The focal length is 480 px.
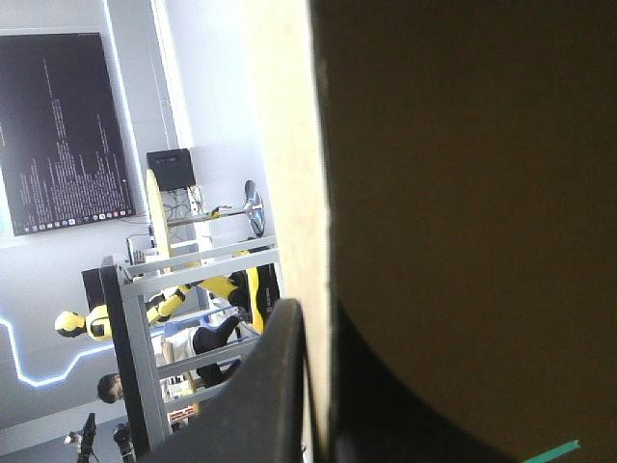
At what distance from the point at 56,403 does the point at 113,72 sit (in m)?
3.672

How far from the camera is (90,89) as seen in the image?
5.489m

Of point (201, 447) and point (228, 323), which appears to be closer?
point (201, 447)

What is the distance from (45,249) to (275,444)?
19.970 ft

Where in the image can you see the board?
[463, 193]

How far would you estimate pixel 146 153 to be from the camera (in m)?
5.434

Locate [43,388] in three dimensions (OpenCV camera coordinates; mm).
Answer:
(-2757, 1911, 5095)

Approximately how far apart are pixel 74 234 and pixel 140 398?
14.216ft

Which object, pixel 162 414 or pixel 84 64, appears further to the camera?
pixel 84 64

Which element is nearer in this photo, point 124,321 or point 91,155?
point 124,321

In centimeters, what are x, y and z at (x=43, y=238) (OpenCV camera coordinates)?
(-293.0, 34.8, 540.9)

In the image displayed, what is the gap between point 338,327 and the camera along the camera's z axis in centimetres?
9.7

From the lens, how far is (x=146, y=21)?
214.44 inches

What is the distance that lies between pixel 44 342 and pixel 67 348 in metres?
0.232

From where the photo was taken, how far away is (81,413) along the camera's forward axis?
5.195 meters

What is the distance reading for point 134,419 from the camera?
1.728 metres

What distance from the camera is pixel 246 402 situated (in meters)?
0.074

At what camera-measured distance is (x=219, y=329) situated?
452.0 centimetres
